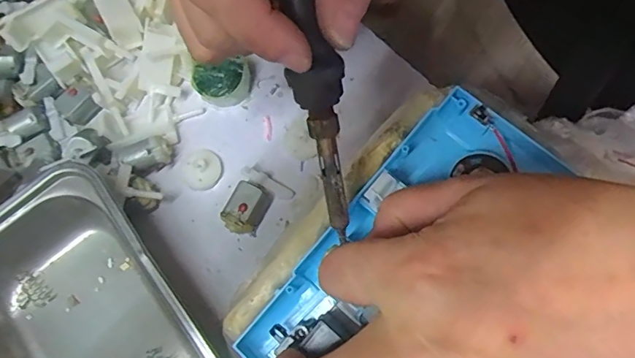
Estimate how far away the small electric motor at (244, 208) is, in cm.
26.6
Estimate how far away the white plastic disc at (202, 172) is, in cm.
27.8
